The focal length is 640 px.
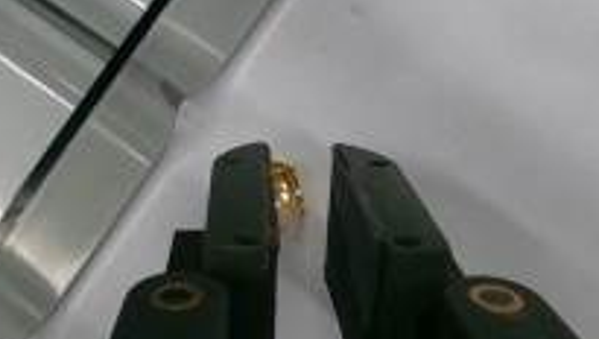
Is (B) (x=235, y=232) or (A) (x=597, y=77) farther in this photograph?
(A) (x=597, y=77)

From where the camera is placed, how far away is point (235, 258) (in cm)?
7.4

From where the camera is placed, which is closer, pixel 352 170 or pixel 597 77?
pixel 352 170

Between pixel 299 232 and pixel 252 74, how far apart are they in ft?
0.109

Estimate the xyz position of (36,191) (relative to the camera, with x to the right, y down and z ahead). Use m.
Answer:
(-0.035, 0.003, 0.083)

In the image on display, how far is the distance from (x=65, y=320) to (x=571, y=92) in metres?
0.109

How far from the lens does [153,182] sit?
0.417 ft

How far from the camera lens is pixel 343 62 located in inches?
5.09

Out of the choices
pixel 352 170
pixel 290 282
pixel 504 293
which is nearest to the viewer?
pixel 504 293

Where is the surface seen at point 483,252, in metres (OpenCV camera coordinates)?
(0.035, 0.016, 0.124)

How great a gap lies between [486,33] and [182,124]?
63 millimetres

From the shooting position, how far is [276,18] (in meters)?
0.131

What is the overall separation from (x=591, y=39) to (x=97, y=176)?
98 millimetres

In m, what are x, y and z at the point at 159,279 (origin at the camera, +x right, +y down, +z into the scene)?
(-0.016, 0.012, 0.071)

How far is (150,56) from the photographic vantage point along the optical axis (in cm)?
9.7

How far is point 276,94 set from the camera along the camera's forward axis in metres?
0.129

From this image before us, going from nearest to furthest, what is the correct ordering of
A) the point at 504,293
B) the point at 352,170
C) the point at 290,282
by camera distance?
the point at 504,293 → the point at 352,170 → the point at 290,282

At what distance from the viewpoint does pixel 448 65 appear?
0.422 feet

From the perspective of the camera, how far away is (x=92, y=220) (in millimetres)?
120

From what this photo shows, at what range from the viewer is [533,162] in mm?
126

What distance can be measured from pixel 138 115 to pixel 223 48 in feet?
0.080

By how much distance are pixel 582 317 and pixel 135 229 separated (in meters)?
0.087
